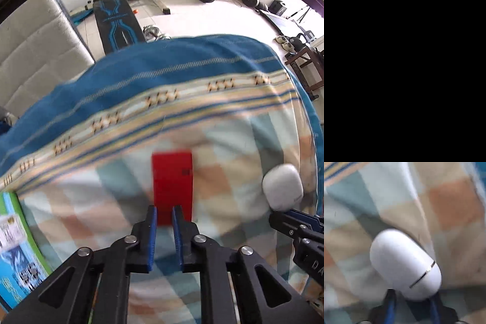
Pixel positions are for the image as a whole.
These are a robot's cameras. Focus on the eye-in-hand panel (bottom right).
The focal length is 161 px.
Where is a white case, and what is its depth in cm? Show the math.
Position in the image: (405, 265)
Opposite edges: (374, 238), (432, 296)
Size in pixels = sqrt((432 - 374)^2 + (296 - 238)^2) = 82 px
Physical size ≈ 5.0 cm
Distance from the camera = focal length * physical size / size in pixels = 161 * 5.0 / 82 = 9.8 cm
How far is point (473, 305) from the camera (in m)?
0.101
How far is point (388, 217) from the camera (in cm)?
9.2
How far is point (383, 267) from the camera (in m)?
0.101
